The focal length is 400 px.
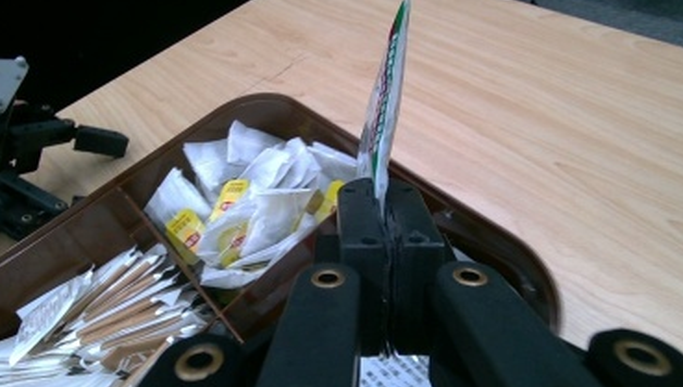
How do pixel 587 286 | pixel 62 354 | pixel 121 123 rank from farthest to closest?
1. pixel 121 123
2. pixel 587 286
3. pixel 62 354

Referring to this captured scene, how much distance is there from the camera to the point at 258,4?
1.663 ft

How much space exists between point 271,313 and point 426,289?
0.171 meters

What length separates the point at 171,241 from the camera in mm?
266

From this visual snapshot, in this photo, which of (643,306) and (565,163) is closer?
(643,306)

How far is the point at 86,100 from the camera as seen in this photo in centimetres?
43.5

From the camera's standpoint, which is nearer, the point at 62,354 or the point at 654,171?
the point at 62,354

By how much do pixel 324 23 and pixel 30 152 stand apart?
313 mm

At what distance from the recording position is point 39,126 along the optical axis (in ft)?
1.031

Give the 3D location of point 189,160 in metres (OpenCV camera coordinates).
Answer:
(-0.106, -0.023, 0.280)

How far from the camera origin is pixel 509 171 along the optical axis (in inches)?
11.69

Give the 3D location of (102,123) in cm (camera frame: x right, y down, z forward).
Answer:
(-24.3, -7.2, 40.7)

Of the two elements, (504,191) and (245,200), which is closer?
(245,200)

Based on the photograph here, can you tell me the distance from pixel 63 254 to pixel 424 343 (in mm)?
272

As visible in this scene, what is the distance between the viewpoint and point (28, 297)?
26.1cm

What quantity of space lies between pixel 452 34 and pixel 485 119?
0.417 ft

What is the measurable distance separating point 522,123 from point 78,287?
0.337 m

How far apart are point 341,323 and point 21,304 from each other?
0.958ft

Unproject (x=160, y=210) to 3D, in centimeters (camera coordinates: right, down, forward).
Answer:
(-12.4, 1.1, 27.5)

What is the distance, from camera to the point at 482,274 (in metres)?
0.072

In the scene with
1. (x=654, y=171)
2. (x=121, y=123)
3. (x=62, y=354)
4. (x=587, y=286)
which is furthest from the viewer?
(x=121, y=123)

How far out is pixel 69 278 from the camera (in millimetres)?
276

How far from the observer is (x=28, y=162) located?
0.324 m
